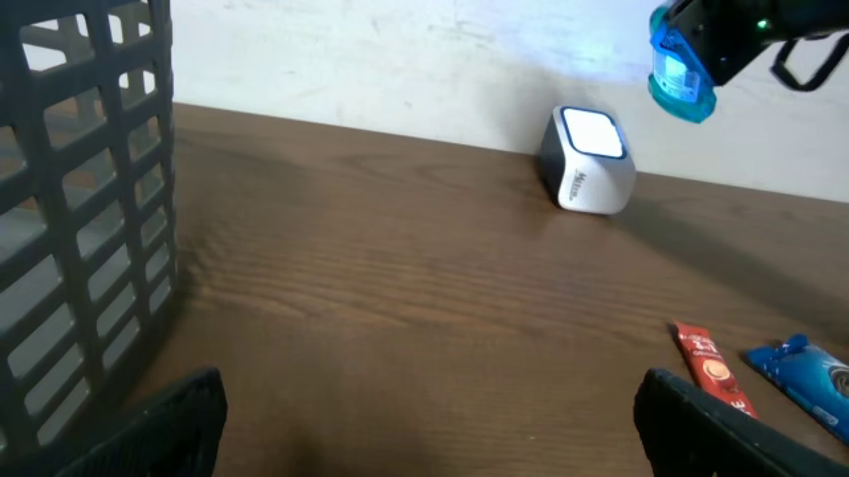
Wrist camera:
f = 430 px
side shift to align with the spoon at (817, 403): no spoon in this image
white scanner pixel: (589, 158)
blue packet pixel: (812, 382)
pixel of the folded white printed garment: not in this picture
